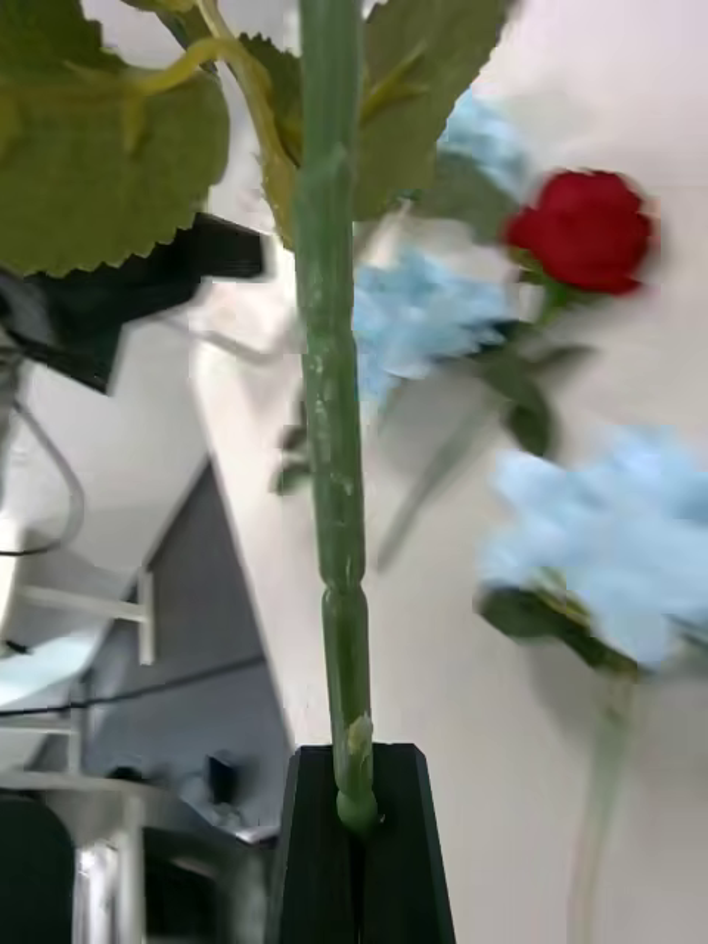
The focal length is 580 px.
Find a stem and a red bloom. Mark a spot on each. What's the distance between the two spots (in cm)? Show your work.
Stem: pixel (612, 732), depth ~ 28.5 cm
Red bloom: pixel (590, 230), depth ~ 32.6 cm
Gap in the image plane ~ 26.6 cm
Depth gap = 32.6 - 28.5 = 4.1 cm
Distance = sqrt(gap in the image plane**2 + depth gap**2) = sqrt(26.6**2 + 4.1**2) = 26.9 cm
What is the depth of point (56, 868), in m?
0.408
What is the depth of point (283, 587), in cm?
58.1
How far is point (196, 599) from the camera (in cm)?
260.2
